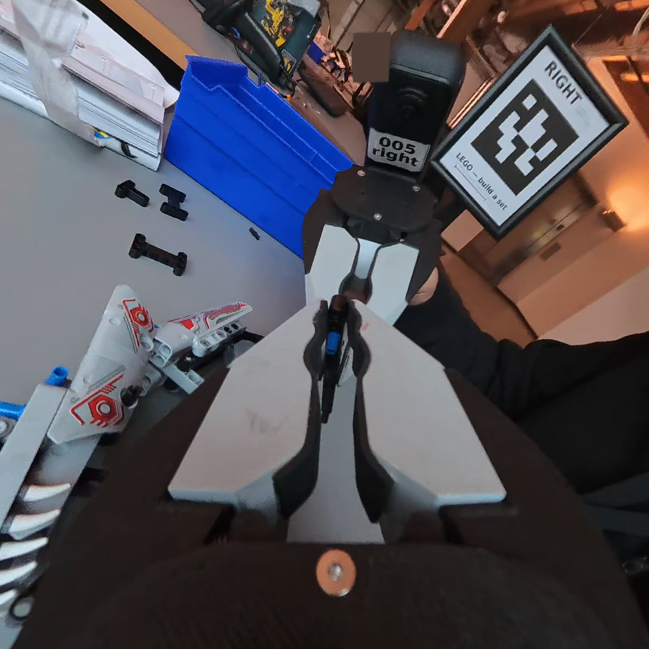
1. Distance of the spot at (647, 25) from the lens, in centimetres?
About 321.2cm from the camera.
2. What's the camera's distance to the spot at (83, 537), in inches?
2.3in, roughly.
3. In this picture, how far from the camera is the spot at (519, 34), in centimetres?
461.6cm or so.
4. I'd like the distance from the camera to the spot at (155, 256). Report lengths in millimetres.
Depth: 276mm.
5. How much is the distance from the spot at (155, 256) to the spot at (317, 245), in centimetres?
14.1cm or so.
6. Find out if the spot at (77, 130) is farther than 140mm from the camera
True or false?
True
